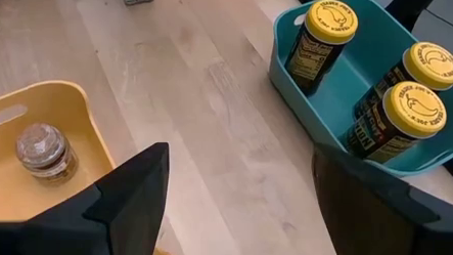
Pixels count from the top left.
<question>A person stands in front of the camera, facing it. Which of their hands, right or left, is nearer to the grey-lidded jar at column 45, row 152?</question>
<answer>right</answer>
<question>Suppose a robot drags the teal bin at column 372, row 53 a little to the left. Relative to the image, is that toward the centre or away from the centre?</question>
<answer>toward the centre</answer>
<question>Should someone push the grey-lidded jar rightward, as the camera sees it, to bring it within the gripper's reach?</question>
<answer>yes</answer>
